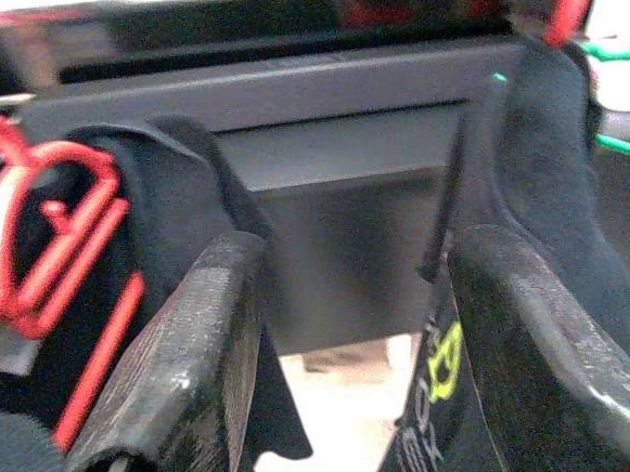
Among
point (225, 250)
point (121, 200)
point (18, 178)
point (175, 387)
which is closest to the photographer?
point (175, 387)

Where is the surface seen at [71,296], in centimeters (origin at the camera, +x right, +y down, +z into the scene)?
(-12.1, 3.0, 22.0)

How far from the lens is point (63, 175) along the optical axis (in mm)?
224

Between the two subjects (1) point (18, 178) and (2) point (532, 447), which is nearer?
(2) point (532, 447)

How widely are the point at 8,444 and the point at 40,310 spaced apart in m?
0.11

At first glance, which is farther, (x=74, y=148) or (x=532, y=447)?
(x=74, y=148)

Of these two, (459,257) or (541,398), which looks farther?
(459,257)

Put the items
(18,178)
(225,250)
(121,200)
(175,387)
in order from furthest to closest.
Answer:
(121,200) > (18,178) > (225,250) > (175,387)

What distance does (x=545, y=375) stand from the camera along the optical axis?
5.8 centimetres

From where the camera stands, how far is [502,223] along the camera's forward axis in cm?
17.3

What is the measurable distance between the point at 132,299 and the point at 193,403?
222 mm

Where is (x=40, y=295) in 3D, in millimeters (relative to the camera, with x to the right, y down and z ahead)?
(-125, 27, 203)

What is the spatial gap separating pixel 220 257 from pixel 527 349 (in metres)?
0.05

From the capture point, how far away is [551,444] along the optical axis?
0.194 ft

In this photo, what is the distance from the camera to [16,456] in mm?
118

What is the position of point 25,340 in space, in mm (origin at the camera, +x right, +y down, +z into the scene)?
(-130, 47, 199)

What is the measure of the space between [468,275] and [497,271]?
0.01 m

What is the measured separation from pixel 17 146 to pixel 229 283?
16.7cm

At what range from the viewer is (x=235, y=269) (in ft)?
0.26

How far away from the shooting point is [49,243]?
22.0 centimetres

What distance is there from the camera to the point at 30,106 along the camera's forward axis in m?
0.62

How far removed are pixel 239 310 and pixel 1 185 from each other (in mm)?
171

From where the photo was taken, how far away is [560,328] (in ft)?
0.20
